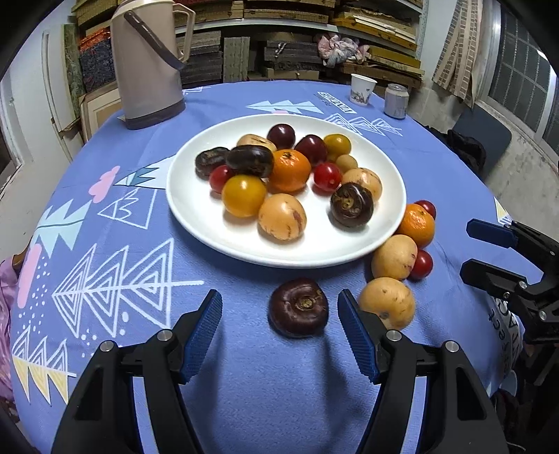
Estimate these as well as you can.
How far is the round blue-clothed table seen at (105, 244) from where the picture was taken?
[1] 9.6 cm [2] 17.5 cm [3] 58.2 cm [4] 31.9 cm

[2]

Please identify which of the dark purple fruit seen at (298, 307) and point (289, 176) is nearest the camera.
[1] the dark purple fruit seen at (298, 307) [2] point (289, 176)

[1]

In this picture, how far from the camera is point (438, 261)?
[1] 9.2 cm [2] 37.5 cm [3] 18.6 cm

[3]

